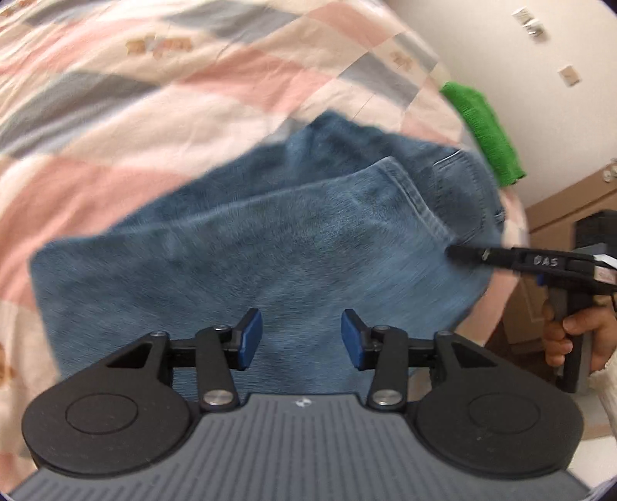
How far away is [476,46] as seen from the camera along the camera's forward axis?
1.078 meters

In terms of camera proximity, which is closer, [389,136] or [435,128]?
[389,136]

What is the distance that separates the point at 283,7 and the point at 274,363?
1.641 feet

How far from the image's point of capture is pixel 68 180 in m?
0.164

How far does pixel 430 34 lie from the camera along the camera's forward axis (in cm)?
123.5

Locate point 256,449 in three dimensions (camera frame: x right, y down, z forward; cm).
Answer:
(-0.9, 3.8, 4.3)

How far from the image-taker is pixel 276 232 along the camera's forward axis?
0.216m

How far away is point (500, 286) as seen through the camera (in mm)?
407

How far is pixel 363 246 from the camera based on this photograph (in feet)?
0.841

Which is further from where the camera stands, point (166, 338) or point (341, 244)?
point (341, 244)

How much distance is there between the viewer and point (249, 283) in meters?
0.195

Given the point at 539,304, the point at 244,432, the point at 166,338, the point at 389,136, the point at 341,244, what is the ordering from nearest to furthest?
the point at 244,432 → the point at 166,338 → the point at 341,244 → the point at 389,136 → the point at 539,304

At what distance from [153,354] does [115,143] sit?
202 millimetres

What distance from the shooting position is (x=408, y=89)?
18.13 inches

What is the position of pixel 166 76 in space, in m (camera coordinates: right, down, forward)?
(-0.146, -0.179, 0.240)

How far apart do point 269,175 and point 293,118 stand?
0.377 feet

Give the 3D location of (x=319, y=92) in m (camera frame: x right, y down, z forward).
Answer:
(0.020, -0.200, 0.339)

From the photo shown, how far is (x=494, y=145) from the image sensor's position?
0.523 meters

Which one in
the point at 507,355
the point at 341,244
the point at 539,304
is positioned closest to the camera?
the point at 341,244

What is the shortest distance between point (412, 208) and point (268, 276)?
180 mm

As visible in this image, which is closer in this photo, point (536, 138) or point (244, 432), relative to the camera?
point (244, 432)

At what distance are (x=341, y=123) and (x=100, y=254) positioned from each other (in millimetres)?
254

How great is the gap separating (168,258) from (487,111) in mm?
811
